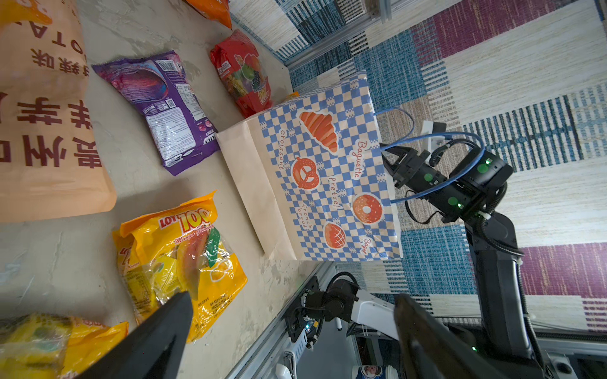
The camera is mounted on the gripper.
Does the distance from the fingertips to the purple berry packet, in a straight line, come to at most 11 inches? No.
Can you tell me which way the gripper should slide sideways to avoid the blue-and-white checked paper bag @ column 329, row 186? Left.
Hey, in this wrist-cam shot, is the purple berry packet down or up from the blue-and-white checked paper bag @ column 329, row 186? Up.
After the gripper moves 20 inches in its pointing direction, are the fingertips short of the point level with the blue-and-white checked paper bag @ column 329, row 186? No.
